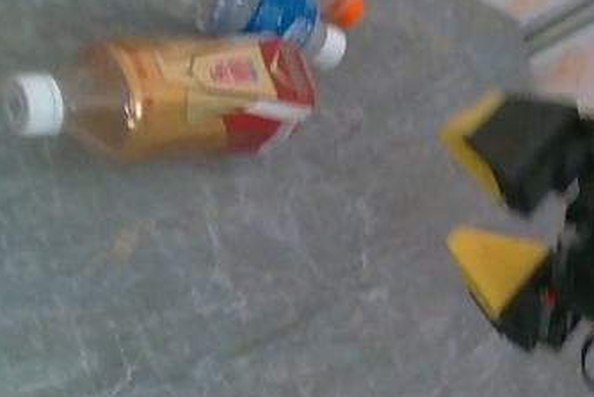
Operator: If a crop mistakenly cut the orange bottle @ (180, 95) out of the photo, which half was removed, left or right?
Robot: Left
Operator: To get the orange bottle @ (180, 95) out of the picture by the longest sideways route, do I slide it left or right?
Robot: Right
